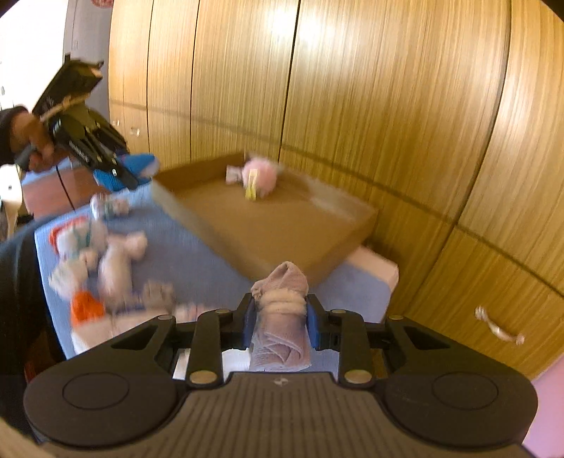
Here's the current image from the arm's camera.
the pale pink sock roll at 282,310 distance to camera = 11.9 centimeters
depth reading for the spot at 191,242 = 34.4 centimeters
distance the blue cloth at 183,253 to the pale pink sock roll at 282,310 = 24.0 centimeters
